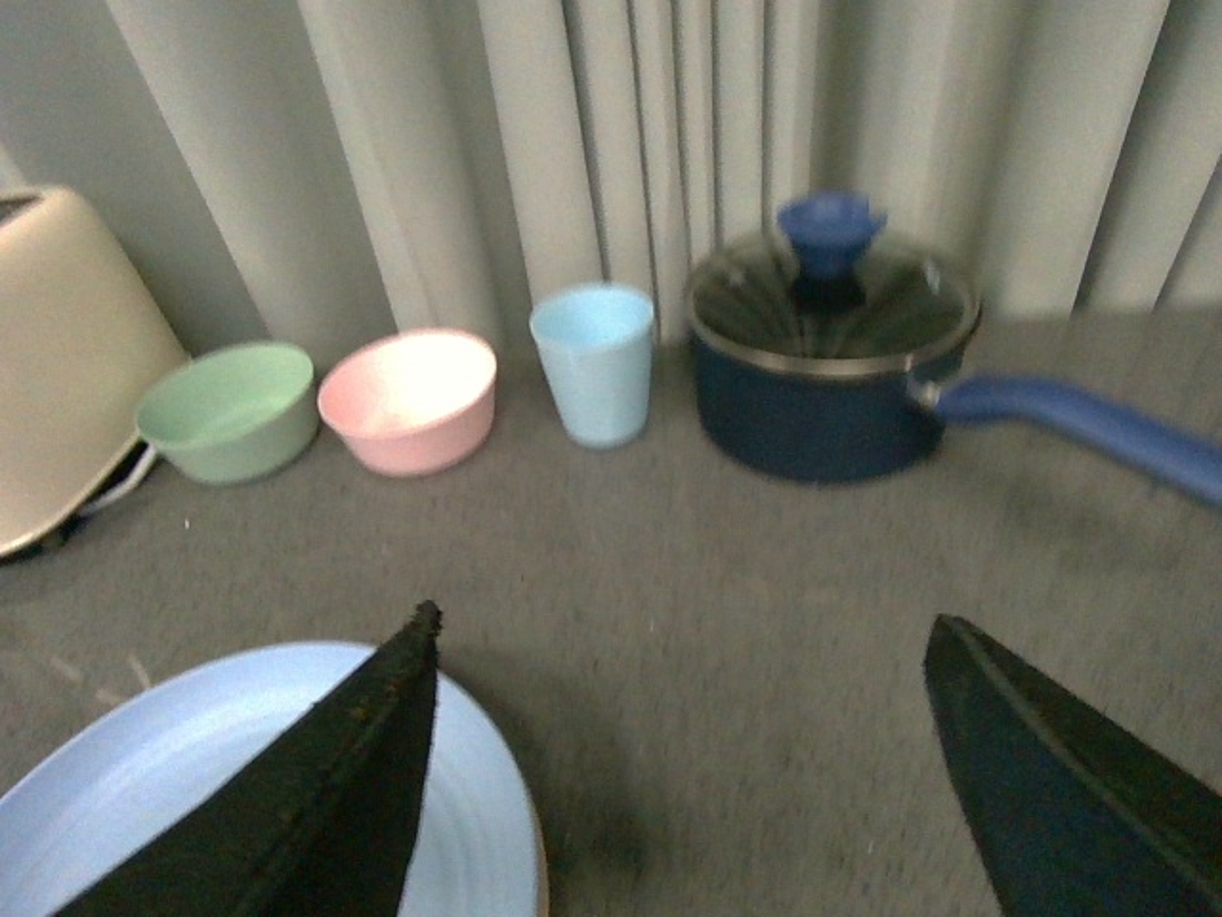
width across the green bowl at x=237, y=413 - 10.9 cm
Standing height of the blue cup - 8.0 cm
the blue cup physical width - 6.4 cm
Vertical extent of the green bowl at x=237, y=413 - 4.5 cm
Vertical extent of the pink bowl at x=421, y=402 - 4.4 cm
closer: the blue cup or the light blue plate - the light blue plate
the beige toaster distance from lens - 48.2 cm
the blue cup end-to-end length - 10.6 cm
